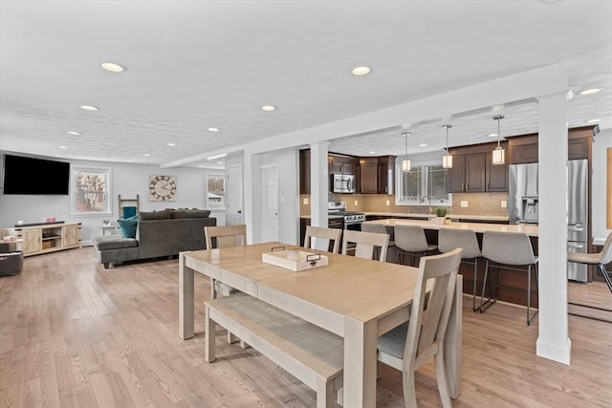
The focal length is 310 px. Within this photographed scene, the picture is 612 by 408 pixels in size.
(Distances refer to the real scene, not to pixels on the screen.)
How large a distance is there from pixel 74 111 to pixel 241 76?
239cm

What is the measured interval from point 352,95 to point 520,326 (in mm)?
2814

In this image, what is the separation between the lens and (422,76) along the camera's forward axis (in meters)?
2.71

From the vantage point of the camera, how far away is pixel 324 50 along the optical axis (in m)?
2.24

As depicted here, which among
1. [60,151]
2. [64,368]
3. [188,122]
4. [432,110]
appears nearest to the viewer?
[64,368]

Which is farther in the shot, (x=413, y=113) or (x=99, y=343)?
(x=413, y=113)

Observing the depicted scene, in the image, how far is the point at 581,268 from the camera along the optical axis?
14.8 ft

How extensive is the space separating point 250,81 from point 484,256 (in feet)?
9.88

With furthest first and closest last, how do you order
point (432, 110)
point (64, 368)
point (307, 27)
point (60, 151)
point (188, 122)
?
1. point (60, 151)
2. point (188, 122)
3. point (432, 110)
4. point (64, 368)
5. point (307, 27)

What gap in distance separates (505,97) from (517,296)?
91.4 inches

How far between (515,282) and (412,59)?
114 inches

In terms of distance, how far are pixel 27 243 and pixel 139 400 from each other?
6.69 meters

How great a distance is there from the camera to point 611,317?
10.7 feet

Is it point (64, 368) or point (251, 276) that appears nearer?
point (251, 276)

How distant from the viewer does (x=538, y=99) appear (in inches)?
101

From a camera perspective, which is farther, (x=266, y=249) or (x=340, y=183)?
(x=340, y=183)

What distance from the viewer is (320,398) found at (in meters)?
1.43

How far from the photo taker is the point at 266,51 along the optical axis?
7.41 ft

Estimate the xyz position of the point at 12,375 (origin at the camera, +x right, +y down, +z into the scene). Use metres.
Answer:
(-2.09, 1.22, 2.23)

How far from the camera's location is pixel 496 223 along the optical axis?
554 centimetres

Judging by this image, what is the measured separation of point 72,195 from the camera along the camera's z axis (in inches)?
323

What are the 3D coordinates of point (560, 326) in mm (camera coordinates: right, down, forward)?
(1990, 956, 2447)

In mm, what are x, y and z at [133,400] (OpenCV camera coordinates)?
(-1070, 1221, 1942)
